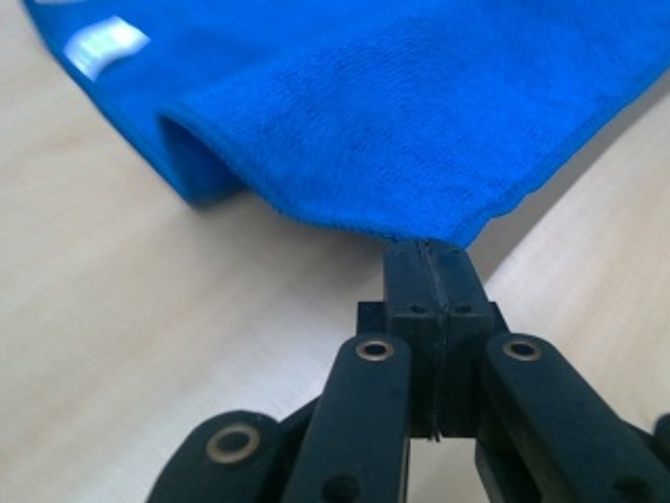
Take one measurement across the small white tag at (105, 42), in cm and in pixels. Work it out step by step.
True size ≈ 3.3 cm
Endpoints: (73, 63), (131, 26)
Size in pixels = √((131 − 73)² + (63 − 26)²) = 69 px
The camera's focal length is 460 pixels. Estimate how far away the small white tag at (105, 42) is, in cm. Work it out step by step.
Depth = focal length × true size ÷ size in pixels = 460 × 3.3 ÷ 69 = 22.0 cm
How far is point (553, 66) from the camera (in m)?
0.204
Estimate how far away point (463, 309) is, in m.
0.080
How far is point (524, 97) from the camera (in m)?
0.195
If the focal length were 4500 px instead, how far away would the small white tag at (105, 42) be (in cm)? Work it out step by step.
Depth = focal length × true size ÷ size in pixels = 4500 × 3.3 ÷ 69 = 215.2 cm
